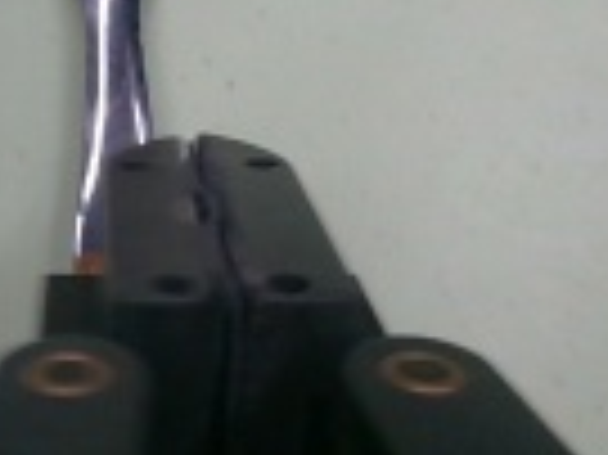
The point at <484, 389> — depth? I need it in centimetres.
From the viewpoint of this photo, the point at <484, 389> is 7.7 centimetres away.
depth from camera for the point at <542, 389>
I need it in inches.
From the viewpoint of this photo, the point at <542, 389> is 5.7 inches away.
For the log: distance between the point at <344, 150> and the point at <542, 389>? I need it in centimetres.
The actual distance between the point at <344, 150> and the point at <542, 389> is close to 4.4 centimetres.
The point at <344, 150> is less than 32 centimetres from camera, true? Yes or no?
Yes
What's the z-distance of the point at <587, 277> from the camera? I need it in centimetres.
In camera coordinates, the point at <587, 277> has a depth of 15.1 centimetres.
